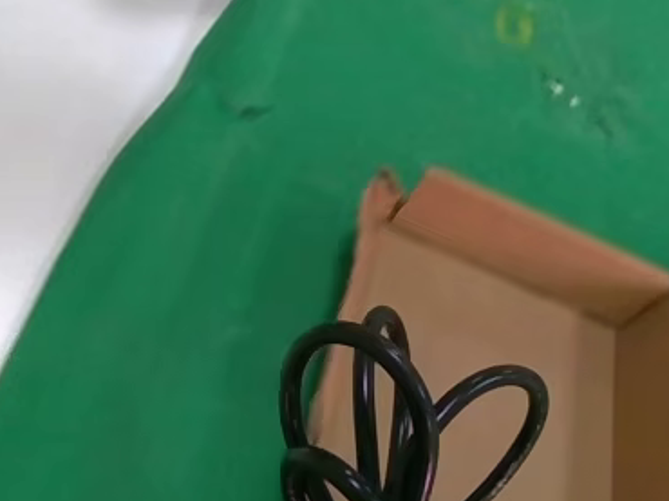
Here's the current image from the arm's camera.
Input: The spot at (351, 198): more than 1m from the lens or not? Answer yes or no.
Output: no
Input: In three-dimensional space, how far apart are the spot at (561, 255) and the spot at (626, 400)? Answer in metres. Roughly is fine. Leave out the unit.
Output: 0.10
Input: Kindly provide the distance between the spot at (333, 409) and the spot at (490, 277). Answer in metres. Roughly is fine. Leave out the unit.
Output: 0.16
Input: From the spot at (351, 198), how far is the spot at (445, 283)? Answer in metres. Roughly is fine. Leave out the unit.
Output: 0.08
